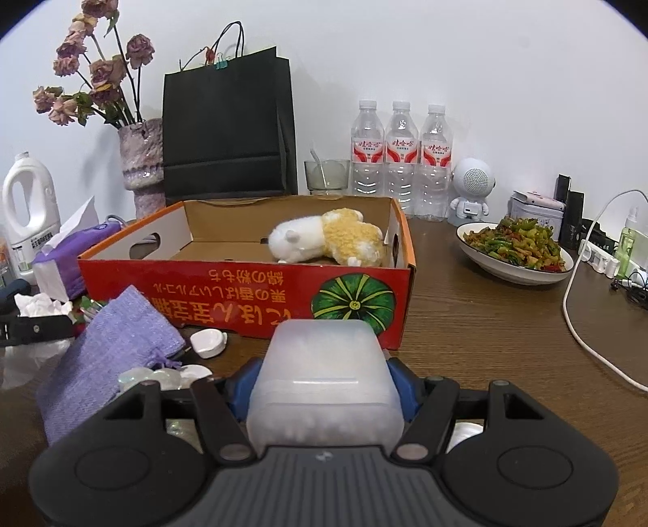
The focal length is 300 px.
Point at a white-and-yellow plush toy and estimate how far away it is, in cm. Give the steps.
Pixel: (338, 235)
Edges: (270, 233), (383, 239)
Apparent size = sqrt((383 - 270)^2 + (239 - 233)^2) = 113 px
Real size: about 13.0 cm
Distance = focal length * real size / apparent size = 300 * 13.0 / 113 = 34.5 cm
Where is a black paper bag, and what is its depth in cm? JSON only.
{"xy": [228, 121], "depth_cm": 45.5}
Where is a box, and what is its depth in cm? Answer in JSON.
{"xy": [212, 271], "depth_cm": 21.2}
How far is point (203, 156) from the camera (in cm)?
48.8
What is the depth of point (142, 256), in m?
0.35
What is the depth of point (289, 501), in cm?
4.2
